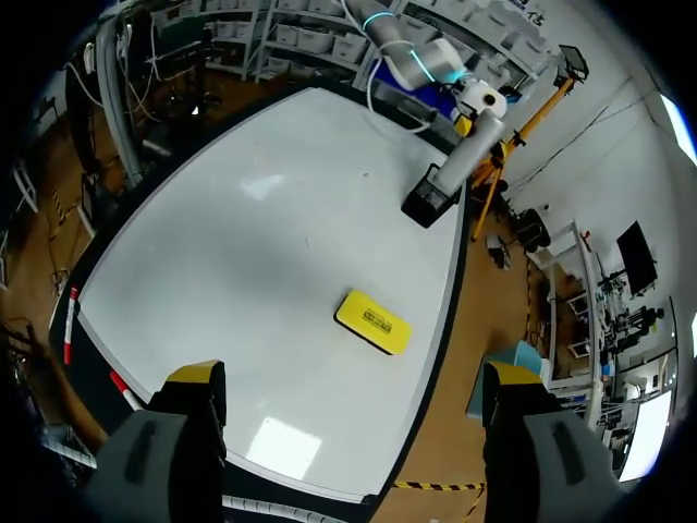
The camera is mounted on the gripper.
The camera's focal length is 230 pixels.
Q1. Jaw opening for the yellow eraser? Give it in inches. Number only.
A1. 2.0

